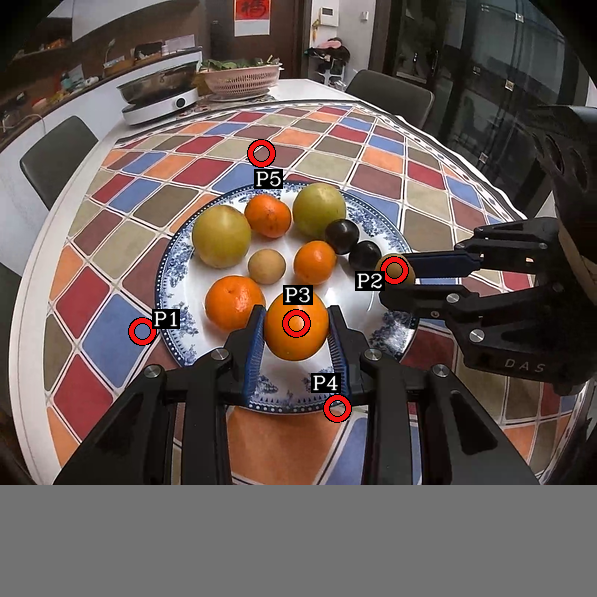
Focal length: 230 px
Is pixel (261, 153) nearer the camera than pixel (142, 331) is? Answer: No.
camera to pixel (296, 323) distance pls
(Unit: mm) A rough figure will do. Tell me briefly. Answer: From where the picture was taken, pixel (296, 323) is about 97 millimetres away.
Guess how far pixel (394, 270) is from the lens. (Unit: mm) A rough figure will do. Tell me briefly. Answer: Seen from the camera, pixel (394, 270) lies at a depth of 130 millimetres.
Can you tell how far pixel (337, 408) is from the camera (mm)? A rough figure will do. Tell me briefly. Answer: The range from the camera to pixel (337, 408) is 123 millimetres.
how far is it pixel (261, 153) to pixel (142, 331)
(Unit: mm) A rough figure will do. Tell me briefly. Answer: Going straight from pixel (261, 153) to pixel (142, 331) covers 281 millimetres.
